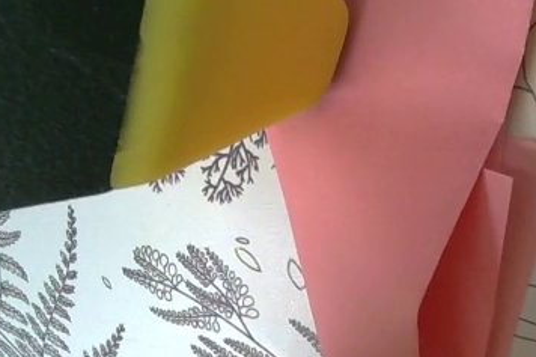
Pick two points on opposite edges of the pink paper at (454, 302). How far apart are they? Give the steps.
Physical span: about 1.0 cm
Opposite edges: (424, 298), (493, 308)
Span in pixels = sqrt((493 - 424)^2 + (308 - 298)^2) = 70 px
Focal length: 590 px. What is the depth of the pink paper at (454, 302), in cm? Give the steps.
Depth = focal length * physical span / span in pixels = 590 * 1.0 / 70 = 8.4 cm
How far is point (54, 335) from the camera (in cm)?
14.2
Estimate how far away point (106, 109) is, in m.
0.056
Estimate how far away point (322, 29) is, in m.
0.079
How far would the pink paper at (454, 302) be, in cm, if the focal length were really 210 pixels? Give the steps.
Depth = focal length * physical span / span in pixels = 210 * 1.0 / 70 = 3.0 cm
